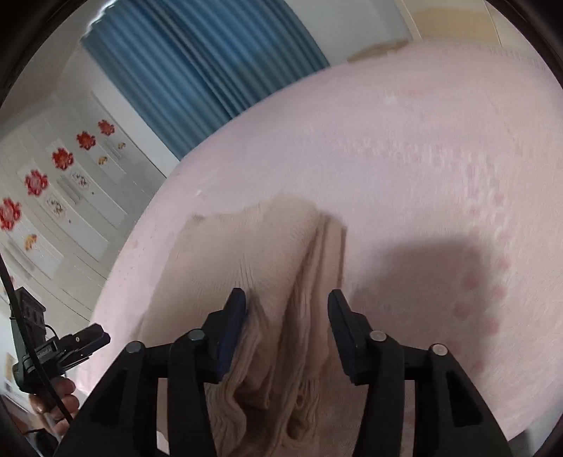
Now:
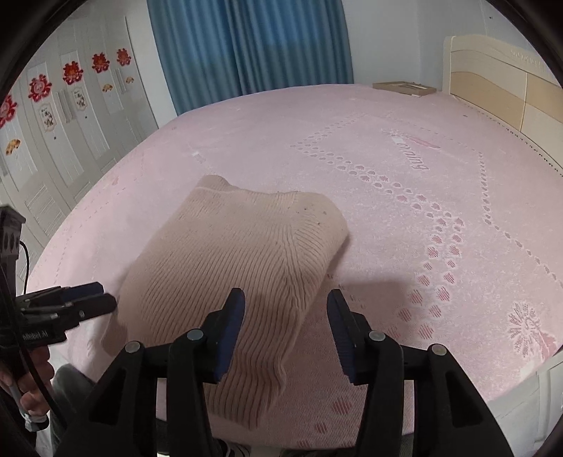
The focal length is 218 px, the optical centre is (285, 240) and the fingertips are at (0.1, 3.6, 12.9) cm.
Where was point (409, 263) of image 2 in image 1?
[451, 234]
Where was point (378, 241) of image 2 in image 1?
[407, 220]
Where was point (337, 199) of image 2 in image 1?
[347, 185]
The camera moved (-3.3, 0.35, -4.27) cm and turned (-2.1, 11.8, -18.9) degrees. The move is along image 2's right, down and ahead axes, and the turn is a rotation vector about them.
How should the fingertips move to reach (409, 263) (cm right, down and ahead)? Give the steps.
In image 1: (451, 234)
Lens distortion: too large to triangulate
Depth by eye ≈ 19.2 cm
Right of the camera ≈ 12.4 cm
Down from the camera ≈ 2.3 cm
Offset = (right, down, depth) - fingertips = (12.4, 2.3, 19.2) - (0.1, 3.6, 12.9) = (12.3, -1.3, 6.3) cm
Between the fingers? no
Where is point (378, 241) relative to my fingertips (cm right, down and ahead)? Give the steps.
In image 1: (407, 220)
Lens distortion: too large to triangulate
Depth by eye ≈ 21.9 cm
Right of the camera ≈ 10.0 cm
Down from the camera ≈ 0.2 cm
Offset = (right, down, depth) - fingertips = (10.0, 0.2, 21.9) - (0.1, 3.6, 12.9) = (9.9, -3.4, 9.0) cm
Between the fingers? no
